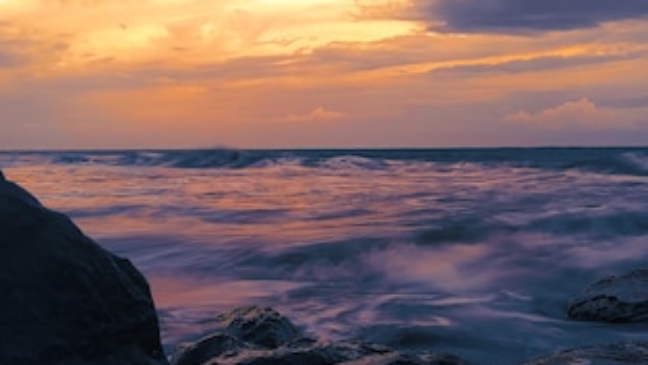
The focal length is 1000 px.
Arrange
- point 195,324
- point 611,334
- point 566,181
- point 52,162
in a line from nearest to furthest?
point 611,334 → point 195,324 → point 566,181 → point 52,162

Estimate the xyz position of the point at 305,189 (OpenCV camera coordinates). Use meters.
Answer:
(-0.48, 0.19, 25.95)

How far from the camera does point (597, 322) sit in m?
7.24

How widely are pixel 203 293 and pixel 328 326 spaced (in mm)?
2375

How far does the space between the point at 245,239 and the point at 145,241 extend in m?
1.47

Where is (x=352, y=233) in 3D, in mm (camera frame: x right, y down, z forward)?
(390, 682, 13337)

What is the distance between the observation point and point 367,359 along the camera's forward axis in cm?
360

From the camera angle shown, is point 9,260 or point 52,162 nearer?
point 9,260

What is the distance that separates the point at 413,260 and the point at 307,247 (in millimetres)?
1477

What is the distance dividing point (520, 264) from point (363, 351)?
6164 mm

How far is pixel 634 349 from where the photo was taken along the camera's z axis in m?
4.66

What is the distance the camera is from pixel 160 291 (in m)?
10.0

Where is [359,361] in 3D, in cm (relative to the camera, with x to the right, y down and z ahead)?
(13, 66, 362)

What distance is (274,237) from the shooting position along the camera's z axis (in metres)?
13.9

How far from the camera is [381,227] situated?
1409 cm

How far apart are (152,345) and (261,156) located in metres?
54.2

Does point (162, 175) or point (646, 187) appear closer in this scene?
point (646, 187)

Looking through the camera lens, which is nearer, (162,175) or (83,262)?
(83,262)

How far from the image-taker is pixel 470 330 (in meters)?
7.24

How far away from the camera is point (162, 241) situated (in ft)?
46.2

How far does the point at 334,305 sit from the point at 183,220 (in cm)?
896

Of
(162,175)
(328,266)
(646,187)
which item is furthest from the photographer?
(162,175)

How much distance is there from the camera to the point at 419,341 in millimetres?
6938
